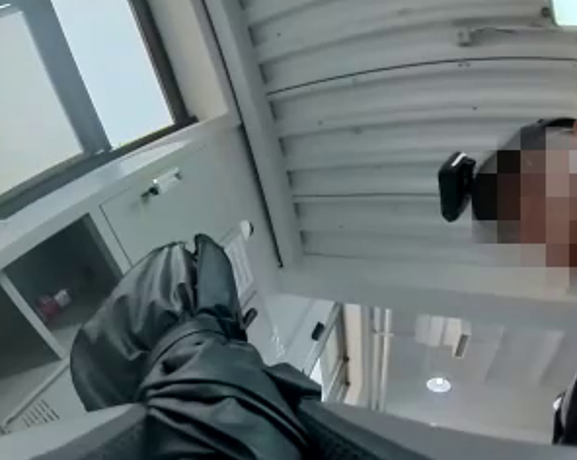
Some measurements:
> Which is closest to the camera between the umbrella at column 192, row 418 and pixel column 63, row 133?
The umbrella at column 192, row 418
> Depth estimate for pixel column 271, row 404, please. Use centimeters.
9.7 cm
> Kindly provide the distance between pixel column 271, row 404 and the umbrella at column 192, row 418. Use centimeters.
3.0 cm
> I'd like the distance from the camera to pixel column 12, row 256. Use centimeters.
39.7 cm
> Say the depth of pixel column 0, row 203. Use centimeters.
84.1 cm
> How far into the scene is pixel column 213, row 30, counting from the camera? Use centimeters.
160.5 cm
